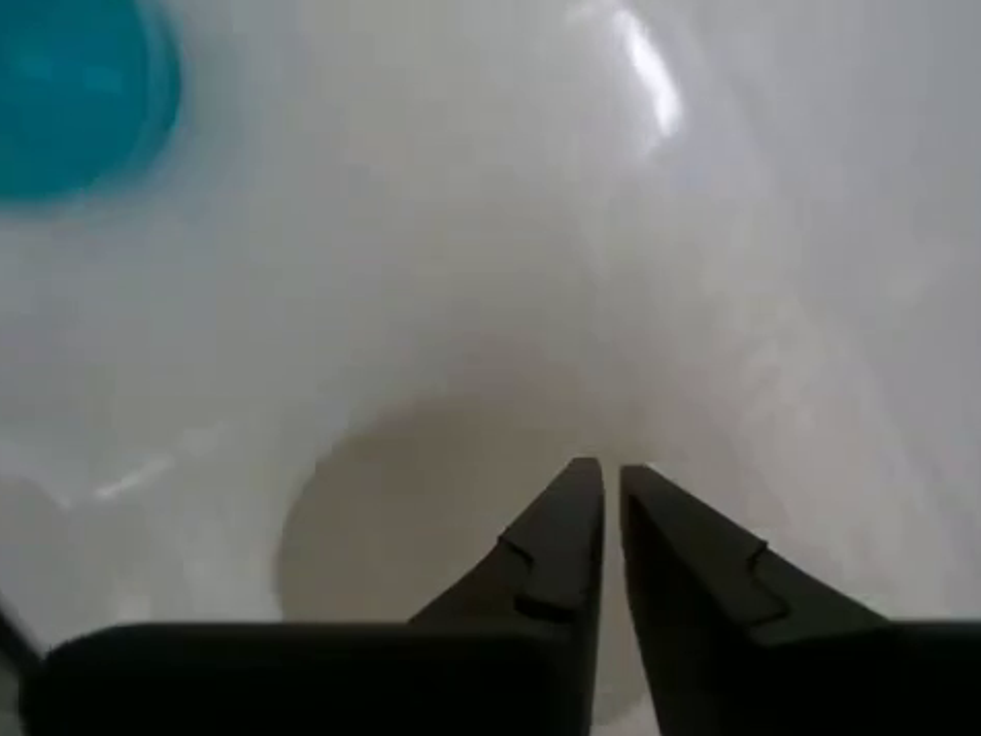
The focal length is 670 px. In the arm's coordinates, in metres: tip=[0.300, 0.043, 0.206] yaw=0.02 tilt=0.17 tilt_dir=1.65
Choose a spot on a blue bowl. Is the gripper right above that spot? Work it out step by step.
Blue bowl: pixel (31, 81)
Where the gripper would land: (573, 334)
Offset right in the picture ≈ -0.217 m
Offset up in the picture ≈ 0.103 m
Picture right, in the arm's axes = (cos(yaw), sin(yaw)) = (cos(0.02), sin(0.02)) = (1.000, 0.020)
Picture up, in the arm's axes = (-sin(yaw), cos(yaw)) = (-0.020, 1.000)
Move = offset right × picture right + offset up × picture up = -0.217 × (1.000, 0.020) + 0.103 × (-0.020, 1.000) = (-0.219, 0.099) m
Target = tip + move = (0.300, 0.043) + (-0.219, 0.099) = (0.081, 0.142) m
Length of the move = √((-0.219)² + 0.099²) = 0.240 m
Lined up (within 0.02 m)? 0.240 ≥ 0.02, so no
